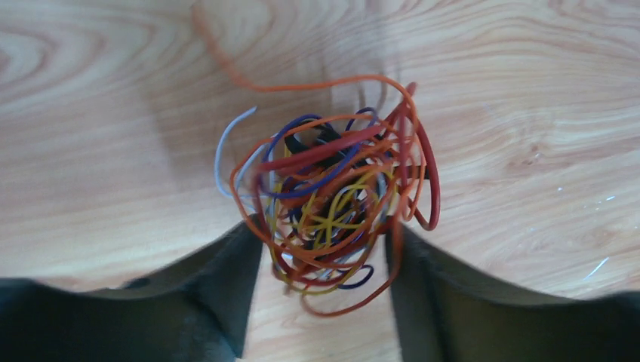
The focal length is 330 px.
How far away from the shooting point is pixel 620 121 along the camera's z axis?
0.773ft

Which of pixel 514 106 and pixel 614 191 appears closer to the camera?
pixel 514 106

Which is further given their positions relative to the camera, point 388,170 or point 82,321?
point 388,170

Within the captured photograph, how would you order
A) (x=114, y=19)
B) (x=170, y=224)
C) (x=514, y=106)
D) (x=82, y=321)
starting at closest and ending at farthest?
1. (x=82, y=321)
2. (x=114, y=19)
3. (x=170, y=224)
4. (x=514, y=106)

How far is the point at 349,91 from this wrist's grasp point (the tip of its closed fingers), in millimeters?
68

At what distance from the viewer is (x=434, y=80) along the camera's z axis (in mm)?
176

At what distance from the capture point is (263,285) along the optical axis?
219 mm

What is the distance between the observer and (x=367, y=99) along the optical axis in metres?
0.17

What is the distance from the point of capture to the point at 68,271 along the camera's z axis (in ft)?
0.57

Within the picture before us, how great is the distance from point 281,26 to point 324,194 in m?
0.08

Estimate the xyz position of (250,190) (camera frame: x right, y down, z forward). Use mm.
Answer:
(-41, 3, 179)

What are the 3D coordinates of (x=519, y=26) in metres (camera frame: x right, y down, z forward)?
(0.104, -0.085, 0.174)

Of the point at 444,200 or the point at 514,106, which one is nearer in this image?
the point at 514,106

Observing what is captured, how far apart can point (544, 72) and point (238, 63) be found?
17.8 centimetres

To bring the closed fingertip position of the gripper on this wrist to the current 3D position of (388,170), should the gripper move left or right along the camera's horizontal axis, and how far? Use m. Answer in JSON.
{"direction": "right", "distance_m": 0.028}

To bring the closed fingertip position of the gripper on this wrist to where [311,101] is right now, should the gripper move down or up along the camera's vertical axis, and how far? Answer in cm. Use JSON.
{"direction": "up", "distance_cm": 5.9}

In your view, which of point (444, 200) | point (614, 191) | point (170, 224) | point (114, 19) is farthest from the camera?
point (614, 191)

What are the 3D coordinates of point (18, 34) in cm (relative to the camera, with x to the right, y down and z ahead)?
(-11.3, -5.5, 11.9)

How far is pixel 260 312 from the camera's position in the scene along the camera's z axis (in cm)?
23.1

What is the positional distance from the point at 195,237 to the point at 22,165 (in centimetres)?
8.3

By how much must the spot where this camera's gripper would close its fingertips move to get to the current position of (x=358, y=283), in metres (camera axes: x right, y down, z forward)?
(0.026, 0.057, 0.094)

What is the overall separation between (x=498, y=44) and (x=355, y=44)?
8.4 cm

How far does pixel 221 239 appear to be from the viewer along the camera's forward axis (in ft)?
0.36

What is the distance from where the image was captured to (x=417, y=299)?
92 mm

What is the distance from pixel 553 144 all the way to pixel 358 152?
17.4 centimetres

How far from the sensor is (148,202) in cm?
16.6

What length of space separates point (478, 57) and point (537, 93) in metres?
0.06
